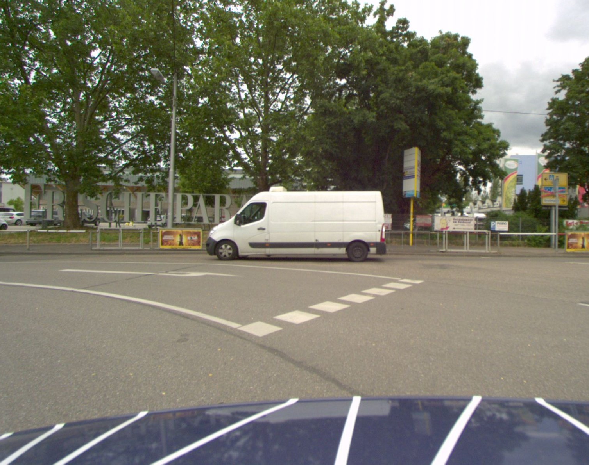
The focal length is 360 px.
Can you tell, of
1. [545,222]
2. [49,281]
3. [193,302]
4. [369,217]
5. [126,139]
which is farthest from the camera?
[126,139]

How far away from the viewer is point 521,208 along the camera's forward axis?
763 inches

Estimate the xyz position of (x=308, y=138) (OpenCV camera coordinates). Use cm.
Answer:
(78, -429, 1621)

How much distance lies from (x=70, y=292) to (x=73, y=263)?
20.8 ft

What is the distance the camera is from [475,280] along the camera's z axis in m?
8.32

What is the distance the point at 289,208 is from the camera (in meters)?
12.0

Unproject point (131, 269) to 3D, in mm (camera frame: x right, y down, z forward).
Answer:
(-4616, 1060, 11562)

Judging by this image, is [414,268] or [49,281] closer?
[49,281]

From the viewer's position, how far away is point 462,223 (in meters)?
18.1

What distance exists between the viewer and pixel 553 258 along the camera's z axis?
13.2m

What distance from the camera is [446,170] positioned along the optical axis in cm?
1995

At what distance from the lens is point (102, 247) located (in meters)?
19.5

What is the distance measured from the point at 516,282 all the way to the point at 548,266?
4302 mm

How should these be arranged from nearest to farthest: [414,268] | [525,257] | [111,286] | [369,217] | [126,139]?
1. [111,286]
2. [414,268]
3. [369,217]
4. [525,257]
5. [126,139]

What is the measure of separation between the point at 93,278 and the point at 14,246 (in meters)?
13.8

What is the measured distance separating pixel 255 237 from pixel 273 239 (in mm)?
580

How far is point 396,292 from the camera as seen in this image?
735cm

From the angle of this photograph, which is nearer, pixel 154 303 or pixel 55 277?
pixel 154 303

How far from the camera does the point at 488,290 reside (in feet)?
23.7

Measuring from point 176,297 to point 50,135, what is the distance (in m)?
21.4

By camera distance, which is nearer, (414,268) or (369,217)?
(414,268)

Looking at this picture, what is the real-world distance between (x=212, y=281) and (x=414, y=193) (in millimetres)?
11917

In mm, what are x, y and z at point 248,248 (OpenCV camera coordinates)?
(-1358, 501, 12134)
